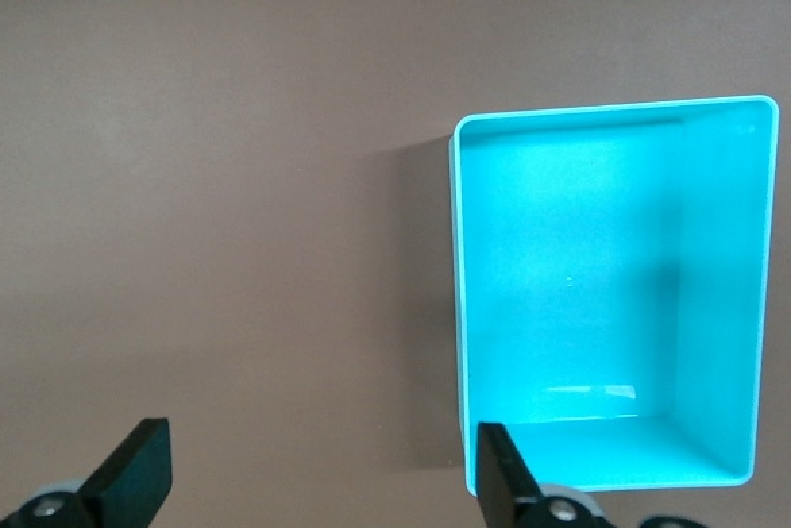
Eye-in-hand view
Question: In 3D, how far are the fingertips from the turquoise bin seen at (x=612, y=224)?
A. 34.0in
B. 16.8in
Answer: B

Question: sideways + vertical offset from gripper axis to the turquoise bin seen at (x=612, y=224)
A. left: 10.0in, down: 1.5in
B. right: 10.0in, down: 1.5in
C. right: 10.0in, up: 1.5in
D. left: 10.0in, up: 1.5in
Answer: C

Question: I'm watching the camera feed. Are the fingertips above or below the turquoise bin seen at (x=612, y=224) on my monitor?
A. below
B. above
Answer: A

